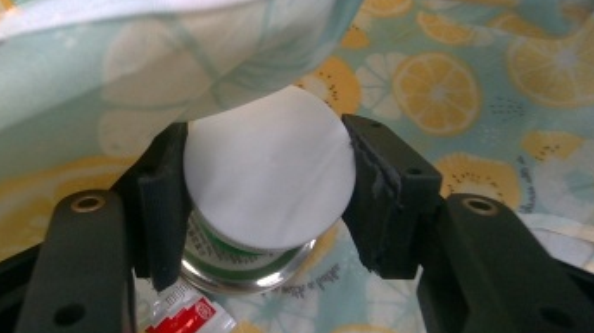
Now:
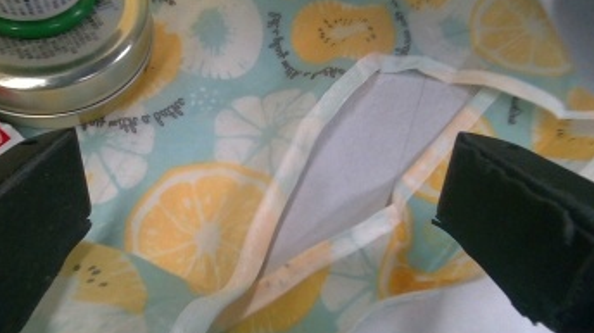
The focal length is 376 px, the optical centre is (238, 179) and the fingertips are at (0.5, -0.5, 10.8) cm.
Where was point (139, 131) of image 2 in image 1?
[305, 296]
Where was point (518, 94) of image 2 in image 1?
out of view
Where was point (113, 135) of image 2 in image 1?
[287, 301]
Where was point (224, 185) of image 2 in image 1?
out of view
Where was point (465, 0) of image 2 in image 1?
[593, 152]
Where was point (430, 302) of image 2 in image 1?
out of view
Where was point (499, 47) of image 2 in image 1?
out of view
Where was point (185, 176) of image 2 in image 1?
out of view
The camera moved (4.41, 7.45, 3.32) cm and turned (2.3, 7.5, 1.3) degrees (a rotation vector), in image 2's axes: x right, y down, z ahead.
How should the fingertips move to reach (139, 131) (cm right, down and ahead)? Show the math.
Match in image 1: (305, 296)
Lens distortion: small
With the camera's turn undone = (305, 296) rotated by (-2.3, -7.5, -1.3) degrees = (258, 310)
Parallax in y = 310 - 131 = 179 px
Pixels from centre = 310 - 179 = 131 px
Depth = (focal length * move down - pixels from centre * move ahead) / parallax = (376 * 7.45 - 131 * 3.32) / 179 = (2801.2 - 434.92) / 179 = 2366.28 / 179 = 13.2 cm
Right of the camera = (x - centre x) * depth / focal length = (139 - 238) * 13.2 / 376 = -3.5 cm
Down from the camera = (y - centre y) * depth / focal length = (131 - 179) * 13.2 / 376 = -1.7 cm
From the fingertips = (right, down, depth) - fingertips = (-3.5, -1.7, 13.2) - (0.5, -0.5, 10.8) = (-4.0, -1.2, 2.4) cm
Between the fingers? no
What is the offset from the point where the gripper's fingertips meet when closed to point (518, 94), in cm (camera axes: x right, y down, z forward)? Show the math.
Match in image 1: out of view, so can't triangulate
Estimated depth ≈ 15.7 cm
Right of the camera ≈ 11.9 cm
Down from the camera ≈ -3.6 cm
From the fingertips = (right, down, depth) - fingertips = (11.9, -3.6, 15.7) - (0.5, -0.5, 10.8) = (11.4, -3.1, 4.9) cm
Between the fingers? no
